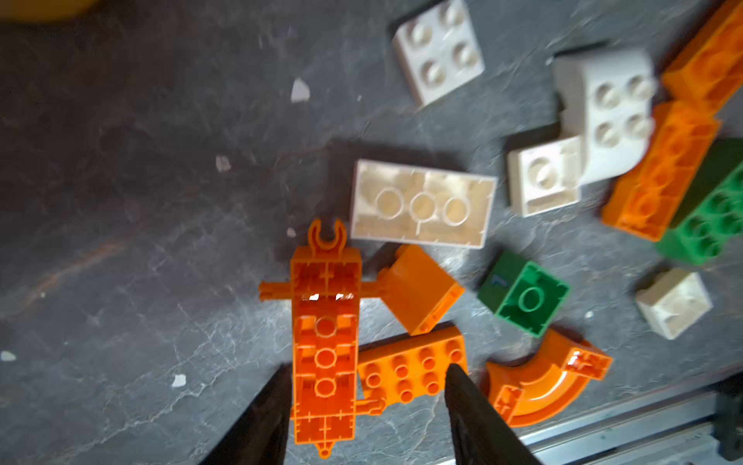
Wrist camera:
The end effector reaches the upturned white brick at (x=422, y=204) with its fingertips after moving 24 millimetres right, 44 millimetres up and 49 millimetres forward.
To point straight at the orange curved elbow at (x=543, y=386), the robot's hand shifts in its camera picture down.
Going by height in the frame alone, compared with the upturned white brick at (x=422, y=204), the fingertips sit lower.
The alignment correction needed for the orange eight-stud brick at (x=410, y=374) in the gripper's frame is 25 millimetres right and 52 millimetres down.
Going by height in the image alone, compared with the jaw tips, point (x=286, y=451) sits lower.
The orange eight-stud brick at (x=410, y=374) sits 154 millimetres from the camera.
